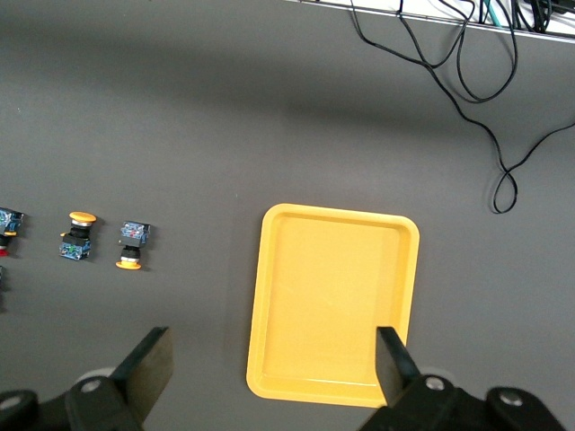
the yellow tray located at (332, 301) distance from lens - 614 millimetres.
point (140, 18) camera range - 592 millimetres.
point (403, 289) z distance from camera - 597 millimetres.
point (14, 330) camera distance - 608 millimetres.
depth reading for point (37, 40) - 589 millimetres.
closer one (point (419, 380), point (311, 46)) - Point (419, 380).
